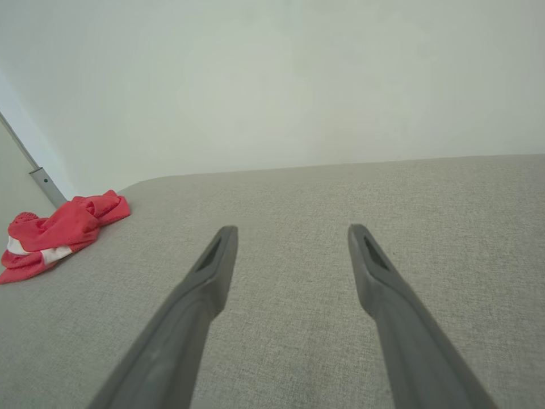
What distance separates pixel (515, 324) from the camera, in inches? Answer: It's roughly 5.7 inches from the lens.
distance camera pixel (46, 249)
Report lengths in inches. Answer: The depth is 14.7 inches.
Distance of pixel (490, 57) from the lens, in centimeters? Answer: Looks like 37.4 centimeters.
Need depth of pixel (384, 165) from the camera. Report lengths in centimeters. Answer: Depth: 37.4 centimeters.
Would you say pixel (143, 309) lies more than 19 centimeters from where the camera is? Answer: Yes.
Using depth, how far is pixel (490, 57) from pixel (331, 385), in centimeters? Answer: I'd say 48.7 centimeters.
